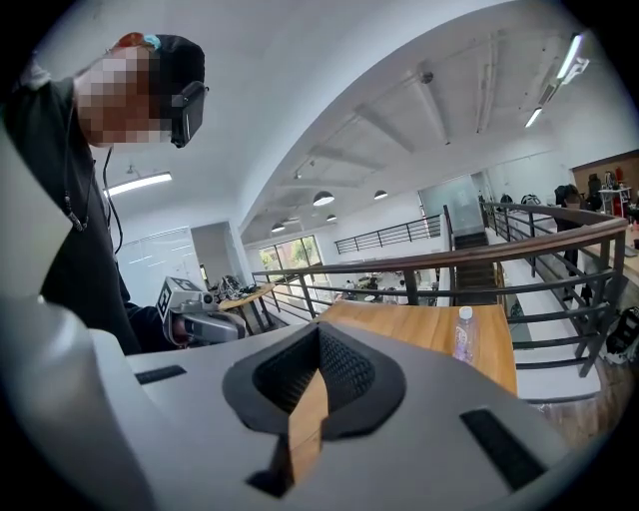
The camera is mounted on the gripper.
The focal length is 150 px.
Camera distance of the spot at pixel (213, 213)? 95.2 inches
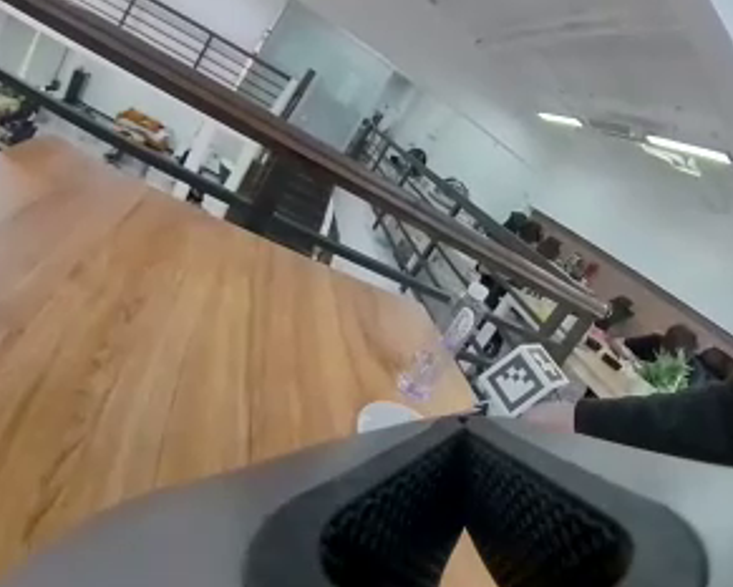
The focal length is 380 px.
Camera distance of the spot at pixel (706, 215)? 115.6 inches
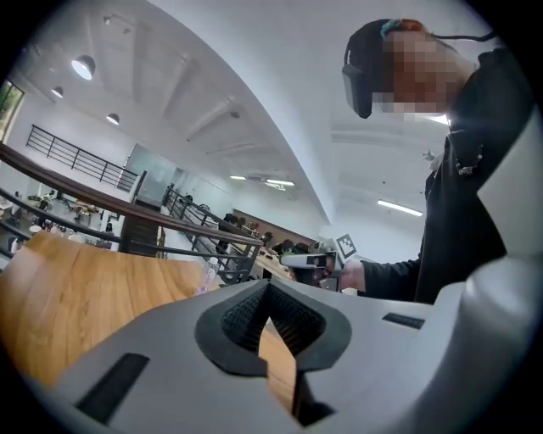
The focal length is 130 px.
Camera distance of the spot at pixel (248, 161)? 164.4 inches
